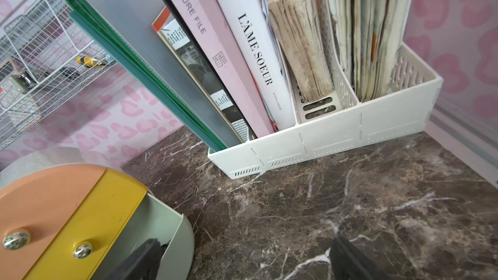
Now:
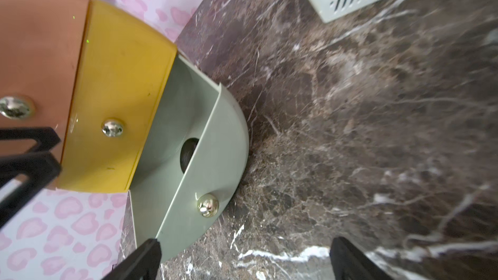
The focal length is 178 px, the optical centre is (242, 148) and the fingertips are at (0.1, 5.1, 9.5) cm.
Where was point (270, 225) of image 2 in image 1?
out of view
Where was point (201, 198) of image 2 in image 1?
out of view
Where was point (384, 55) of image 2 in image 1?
[255, 197]
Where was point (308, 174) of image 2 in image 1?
[231, 262]
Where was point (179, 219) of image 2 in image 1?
out of view
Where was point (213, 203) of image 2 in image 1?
out of view
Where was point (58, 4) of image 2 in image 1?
[86, 172]
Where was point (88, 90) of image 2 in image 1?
[78, 221]
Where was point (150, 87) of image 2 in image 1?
[123, 215]
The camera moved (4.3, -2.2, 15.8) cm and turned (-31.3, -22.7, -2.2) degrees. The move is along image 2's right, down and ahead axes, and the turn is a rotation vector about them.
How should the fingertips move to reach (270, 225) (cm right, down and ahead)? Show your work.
Match in image 1: out of view, so can't triangulate
Depth by eye ≈ 18.9 cm
Right of the camera ≈ 2.9 cm
Down from the camera ≈ 7.7 cm
Offset = (right, down, depth) − fingertips = (2.9, 7.7, 18.9) − (0.1, 5.1, 9.5) = (2.8, 2.6, 9.4) cm
Would closing now pinch that exact spot? no
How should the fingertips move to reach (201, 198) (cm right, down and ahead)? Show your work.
Match in image 1: out of view, so can't triangulate
Depth by eye ≈ 18.3 cm
Right of the camera ≈ -4.3 cm
Down from the camera ≈ 4.8 cm
Offset = (right, down, depth) − fingertips = (-4.3, 4.8, 18.3) − (0.1, 5.1, 9.5) = (-4.4, -0.3, 8.8) cm
Would closing now pinch that exact spot? no
